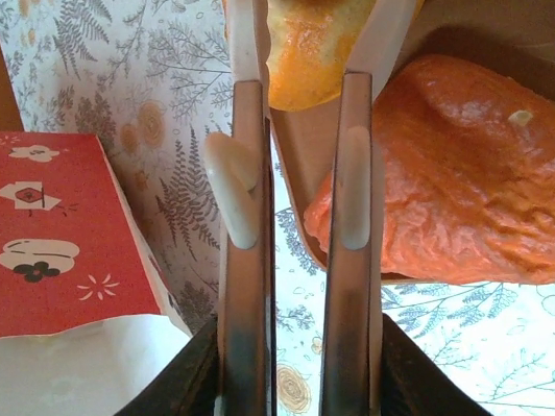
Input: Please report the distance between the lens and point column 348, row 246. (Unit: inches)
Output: 3.1 in from the camera.
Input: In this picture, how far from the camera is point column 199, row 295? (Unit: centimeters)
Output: The camera is 35.0 cm from point column 199, row 295.
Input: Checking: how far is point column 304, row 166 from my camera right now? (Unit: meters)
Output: The depth is 0.239 m.
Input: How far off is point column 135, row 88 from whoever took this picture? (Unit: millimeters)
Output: The camera is 351 mm from point column 135, row 88.
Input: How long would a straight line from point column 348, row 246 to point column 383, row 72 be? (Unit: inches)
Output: Close to 1.7 in.
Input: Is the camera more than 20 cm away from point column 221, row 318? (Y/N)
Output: N
